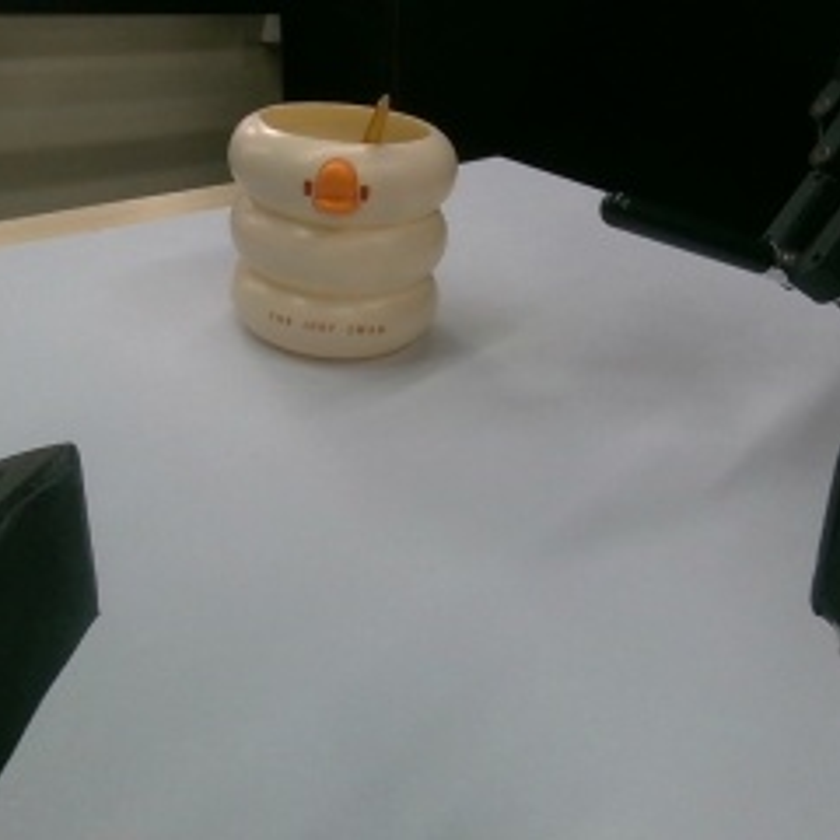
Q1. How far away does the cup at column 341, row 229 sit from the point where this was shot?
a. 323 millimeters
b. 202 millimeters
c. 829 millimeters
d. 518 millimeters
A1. a

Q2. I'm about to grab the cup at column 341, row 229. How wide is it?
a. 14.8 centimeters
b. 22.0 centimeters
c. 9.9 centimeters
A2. c

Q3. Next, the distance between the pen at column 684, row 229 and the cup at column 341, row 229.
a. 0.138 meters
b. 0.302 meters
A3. a

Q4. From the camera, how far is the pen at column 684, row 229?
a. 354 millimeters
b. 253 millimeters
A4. b

